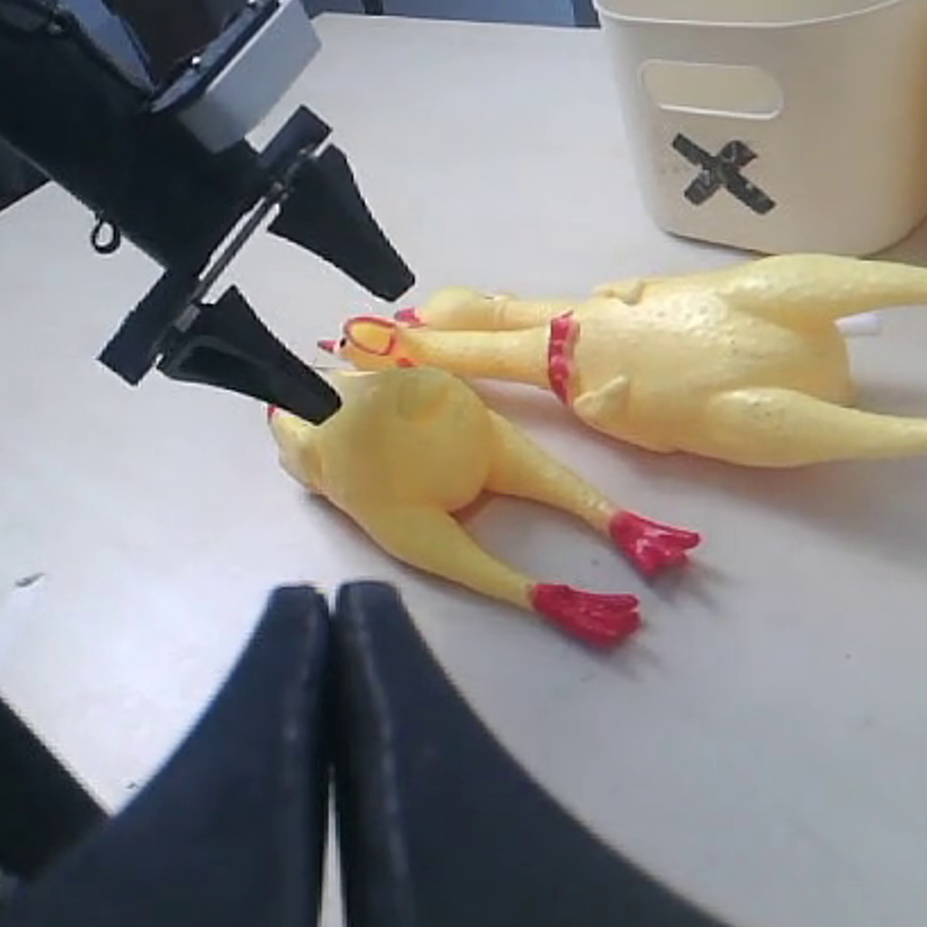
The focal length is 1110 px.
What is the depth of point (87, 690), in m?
0.526
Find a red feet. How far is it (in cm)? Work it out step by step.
Position in the image: (594, 617)
Edge pixels: (534, 608), (637, 625)
Apparent size = √((637 - 534)² + (625 - 608)²) = 104 px
True size ≈ 4.2 cm
Distance from the camera = focal length × true size / apparent size = 1110 × 4.2 / 104 = 44.8 cm
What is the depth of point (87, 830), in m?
0.472
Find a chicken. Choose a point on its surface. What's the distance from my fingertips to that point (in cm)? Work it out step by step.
Where the fingertips would meet: pixel (326, 660), depth ≈ 12.0 cm
Chicken: pixel (413, 447), depth ≈ 50.5 cm
Ahead = object depth - fingertip depth = 50.5 - 12.0 = 38.5 cm
Right of the fingertips ≈ 3.8 cm
Down from the fingertips ≈ 0.6 cm
Straight-line distance = √(ahead² + right² + down²) = √(38.5² + 3.8² + 0.6²) = 38.7 cm
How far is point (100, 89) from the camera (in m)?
0.440
